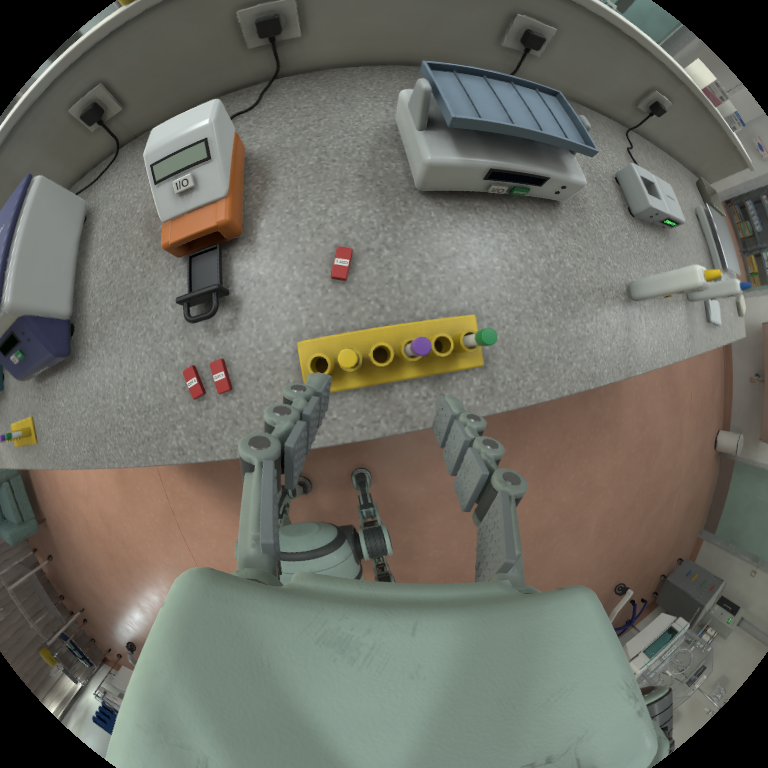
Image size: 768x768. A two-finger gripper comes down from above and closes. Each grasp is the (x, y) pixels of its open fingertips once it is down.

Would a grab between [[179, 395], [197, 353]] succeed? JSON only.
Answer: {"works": false, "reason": "slips"}

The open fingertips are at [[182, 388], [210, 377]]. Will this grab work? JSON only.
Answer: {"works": true}

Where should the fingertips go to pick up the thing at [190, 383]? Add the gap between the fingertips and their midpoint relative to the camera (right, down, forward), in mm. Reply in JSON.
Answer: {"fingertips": [[184, 389], [207, 374]], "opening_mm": 40, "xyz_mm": [-225, -2, 285]}

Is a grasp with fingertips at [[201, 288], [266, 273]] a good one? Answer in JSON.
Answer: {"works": false, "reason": "slips"}

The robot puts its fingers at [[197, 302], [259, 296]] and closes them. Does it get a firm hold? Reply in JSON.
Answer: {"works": false, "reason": "finger_hits_object"}

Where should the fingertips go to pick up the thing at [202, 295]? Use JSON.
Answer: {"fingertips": [[181, 315], [242, 299]]}

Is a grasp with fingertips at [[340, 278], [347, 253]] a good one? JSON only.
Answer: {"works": false, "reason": "too_narrow"}

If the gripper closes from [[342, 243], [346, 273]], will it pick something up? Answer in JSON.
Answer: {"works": false, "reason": "finger_hits_object"}

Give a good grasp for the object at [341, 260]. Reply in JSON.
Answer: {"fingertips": [[324, 262], [360, 268]]}

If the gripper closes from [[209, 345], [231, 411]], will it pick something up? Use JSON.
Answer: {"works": true}

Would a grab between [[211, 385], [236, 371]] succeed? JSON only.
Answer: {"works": true}

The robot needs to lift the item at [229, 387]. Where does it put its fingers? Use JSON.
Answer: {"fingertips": [[209, 381], [236, 370]]}

